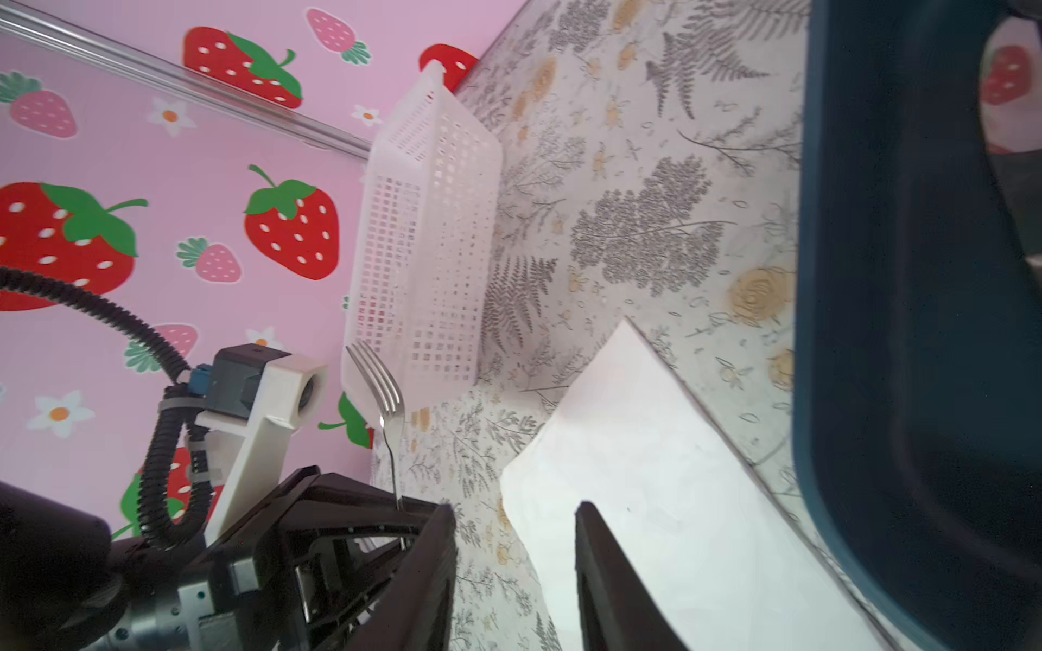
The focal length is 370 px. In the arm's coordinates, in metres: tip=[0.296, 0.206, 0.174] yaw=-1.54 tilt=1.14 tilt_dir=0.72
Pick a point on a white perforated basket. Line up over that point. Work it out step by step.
White perforated basket: pixel (436, 157)
Where the gripper would land: (768, 482)
Offset right in the picture ≈ -0.191 m
Offset up in the picture ≈ 0.262 m
Picture right, in the arm's axes = (cos(yaw), sin(yaw)) = (cos(-1.54), sin(-1.54)) = (0.031, -1.000)
Picture up, in the arm's axes = (-sin(yaw), cos(yaw)) = (1.000, 0.031)
Move = offset right × picture right + offset up × picture up = -0.191 × (0.031, -1.000) + 0.262 × (1.000, 0.031) = (0.256, 0.199) m
New position = tip + move = (0.296, 0.206) + (0.256, 0.199) = (0.552, 0.405) m
Distance to move = √(0.256² + 0.199²) = 0.324 m
Lined up already (within 0.02 m)? 0.324 ≥ 0.02, so no
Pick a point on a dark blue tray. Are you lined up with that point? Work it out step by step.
Dark blue tray: pixel (917, 416)
Where the gripper would land: (768, 482)
Offset right in the picture ≈ 0.060 m
Offset up in the picture ≈ 0.027 m
Picture right, in the arm's axes = (cos(yaw), sin(yaw)) = (cos(-1.54), sin(-1.54)) = (0.031, -1.000)
Picture up, in the arm's axes = (-sin(yaw), cos(yaw)) = (1.000, 0.031)
Move = offset right × picture right + offset up × picture up = 0.060 × (0.031, -1.000) + 0.027 × (1.000, 0.031) = (0.029, -0.059) m
New position = tip + move = (0.296, 0.206) + (0.029, -0.059) = (0.325, 0.147) m
Distance to move = √(0.029² + (-0.059)²) = 0.066 m
Lined up (within 0.02 m)? 0.066 ≥ 0.02, so no
